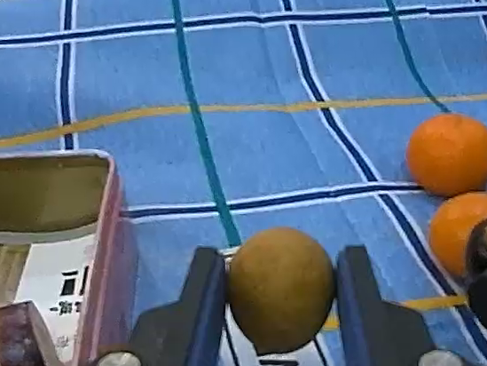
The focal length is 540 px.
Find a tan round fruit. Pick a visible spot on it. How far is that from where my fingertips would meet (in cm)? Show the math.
Where the fingertips would meet: pixel (280, 268), depth: about 13.1 cm
Tan round fruit: pixel (278, 274), depth: about 11.4 cm
Forward = object depth - fingertip depth = 11.4 - 13.1 = -1.7 cm
Right of the fingertips: about 0.0 cm
Down from the fingertips: about -0.3 cm
Total distance = sqrt(forward^2 + right^2 + down^2) = sqrt((-1.7)^2 + 0.0^2 + (-0.3)^2) = 1.7 cm
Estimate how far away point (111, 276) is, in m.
0.169
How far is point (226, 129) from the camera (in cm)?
30.1
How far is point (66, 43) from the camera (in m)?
0.337
